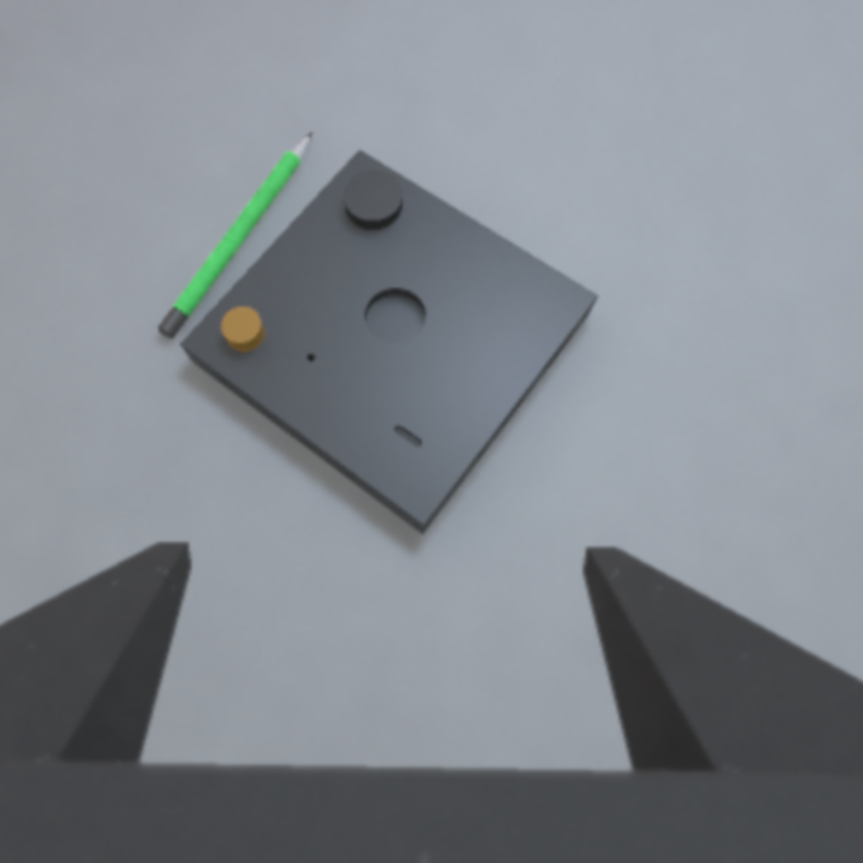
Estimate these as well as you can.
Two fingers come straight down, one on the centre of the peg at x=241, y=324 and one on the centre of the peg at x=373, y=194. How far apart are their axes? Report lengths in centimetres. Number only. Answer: 9.7
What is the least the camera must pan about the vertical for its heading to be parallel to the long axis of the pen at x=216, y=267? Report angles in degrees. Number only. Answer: 24
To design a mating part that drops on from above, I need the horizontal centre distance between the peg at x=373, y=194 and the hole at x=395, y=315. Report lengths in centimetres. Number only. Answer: 6.5
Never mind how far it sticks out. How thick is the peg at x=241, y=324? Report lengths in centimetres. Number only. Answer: 1.9
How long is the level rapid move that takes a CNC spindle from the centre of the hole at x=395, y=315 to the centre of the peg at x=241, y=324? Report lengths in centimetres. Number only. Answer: 7.4
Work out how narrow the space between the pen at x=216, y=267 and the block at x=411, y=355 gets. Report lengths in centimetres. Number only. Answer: 1.5
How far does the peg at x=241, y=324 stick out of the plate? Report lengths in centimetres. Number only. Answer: 1.1
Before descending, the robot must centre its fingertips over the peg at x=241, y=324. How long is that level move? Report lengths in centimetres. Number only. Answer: 16.3
